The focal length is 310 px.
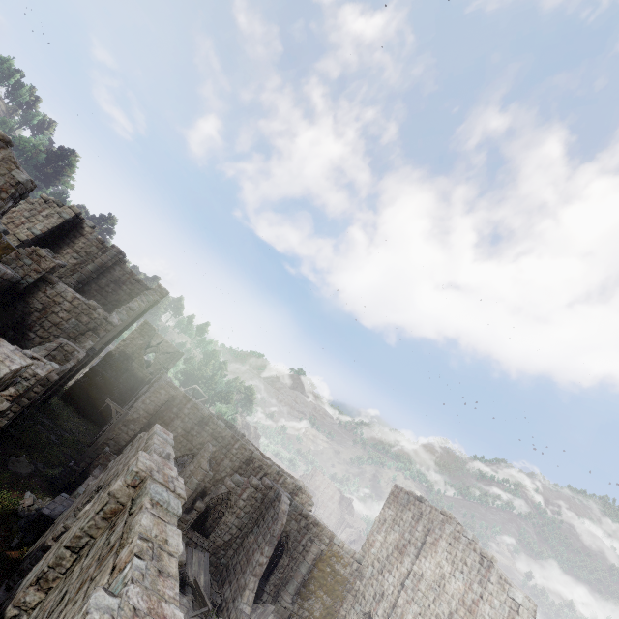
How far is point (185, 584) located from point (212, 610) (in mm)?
1914

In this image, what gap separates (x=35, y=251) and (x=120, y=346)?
1829 centimetres

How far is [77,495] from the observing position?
15.0m

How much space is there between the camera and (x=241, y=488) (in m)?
20.6

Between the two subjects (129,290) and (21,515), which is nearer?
(21,515)

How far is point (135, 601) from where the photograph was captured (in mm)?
3203

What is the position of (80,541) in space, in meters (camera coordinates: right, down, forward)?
(-4.29, 4.35, 5.81)

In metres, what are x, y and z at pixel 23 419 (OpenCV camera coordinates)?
(-18.79, 7.22, 20.34)

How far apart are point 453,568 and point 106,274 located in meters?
34.1

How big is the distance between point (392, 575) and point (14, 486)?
2326cm

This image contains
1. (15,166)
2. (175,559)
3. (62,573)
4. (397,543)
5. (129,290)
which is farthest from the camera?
(129,290)

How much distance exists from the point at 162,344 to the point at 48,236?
1851 cm

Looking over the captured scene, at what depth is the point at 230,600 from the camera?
16781 mm

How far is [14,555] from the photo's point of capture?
11195 mm

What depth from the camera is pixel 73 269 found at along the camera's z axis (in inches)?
1035

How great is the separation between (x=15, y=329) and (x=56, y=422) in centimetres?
1038

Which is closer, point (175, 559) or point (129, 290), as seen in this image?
point (175, 559)

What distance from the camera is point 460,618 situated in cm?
1734

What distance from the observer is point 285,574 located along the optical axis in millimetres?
21094

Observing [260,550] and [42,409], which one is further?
[42,409]

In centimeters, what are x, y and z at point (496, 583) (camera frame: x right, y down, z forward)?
(1048, 1535, 1733)

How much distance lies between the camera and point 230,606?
646 inches

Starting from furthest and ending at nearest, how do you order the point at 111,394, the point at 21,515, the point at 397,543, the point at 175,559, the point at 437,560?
the point at 111,394, the point at 397,543, the point at 437,560, the point at 21,515, the point at 175,559
